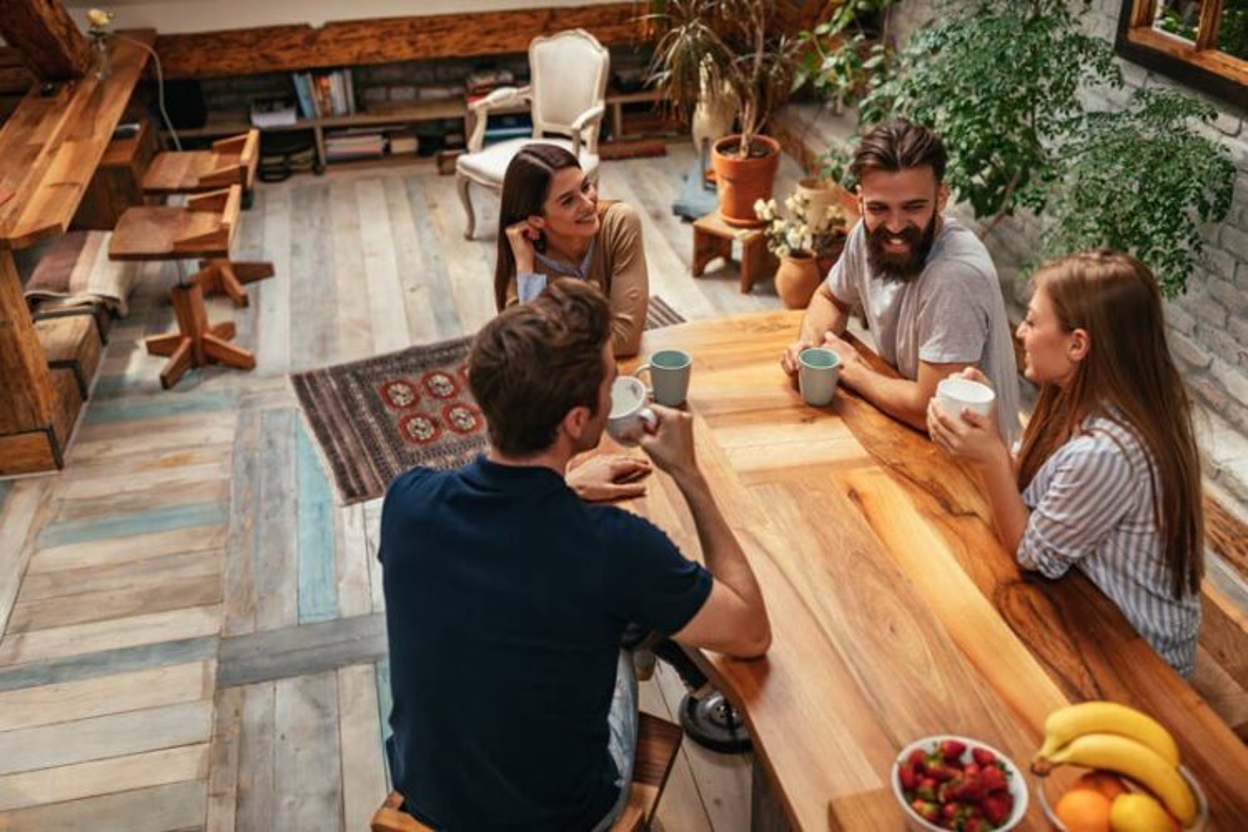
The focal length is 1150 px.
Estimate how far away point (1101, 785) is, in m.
1.35
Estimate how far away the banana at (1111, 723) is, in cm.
137.5
